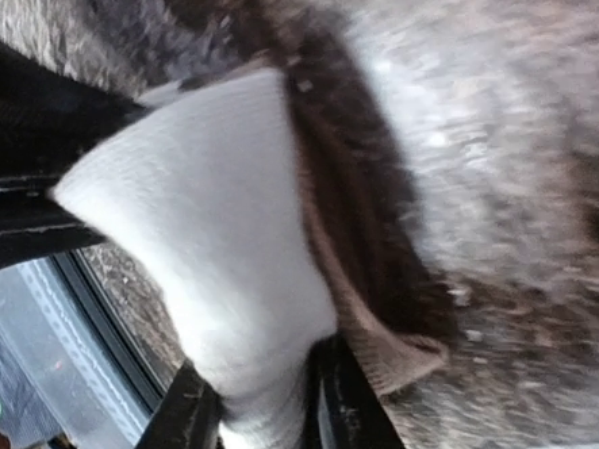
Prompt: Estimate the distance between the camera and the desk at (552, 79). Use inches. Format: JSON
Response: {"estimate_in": 2.0}

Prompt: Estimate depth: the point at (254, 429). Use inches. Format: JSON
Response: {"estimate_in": 2.8}

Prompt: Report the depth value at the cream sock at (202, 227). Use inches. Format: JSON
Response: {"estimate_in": 2.4}

